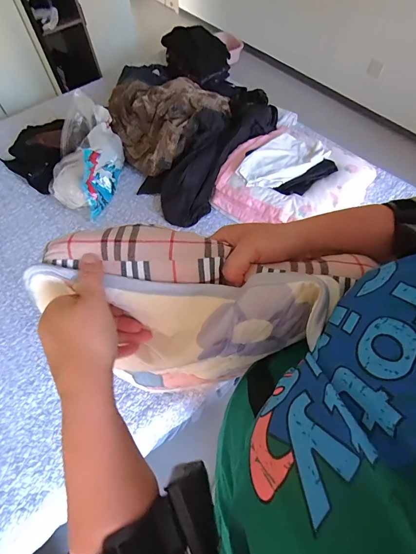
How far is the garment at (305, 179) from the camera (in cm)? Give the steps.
Edge pixels: (282, 194), (335, 163)
True size ~ 22.2 cm
Apparent size = sqrt((335 - 282)**2 + (194 - 163)**2) = 61 px
Focal length ~ 320 px
Depth = focal length * true size / apparent size = 320 * 22.2 / 61 = 116.5 cm
